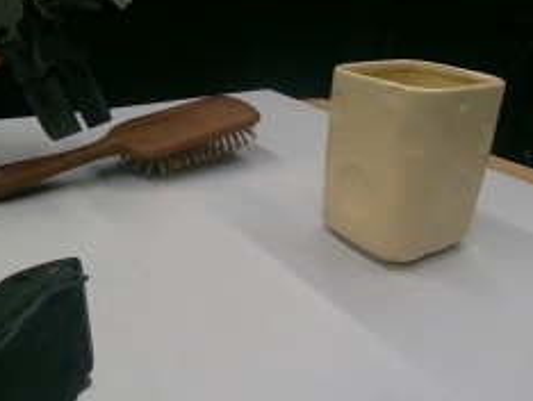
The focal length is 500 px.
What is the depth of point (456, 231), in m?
0.319
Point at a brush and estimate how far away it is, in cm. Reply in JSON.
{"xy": [185, 137], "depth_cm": 40.9}
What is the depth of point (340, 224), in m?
0.328
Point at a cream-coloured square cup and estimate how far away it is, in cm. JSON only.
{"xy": [413, 108], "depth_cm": 25.8}
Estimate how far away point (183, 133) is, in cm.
41.6
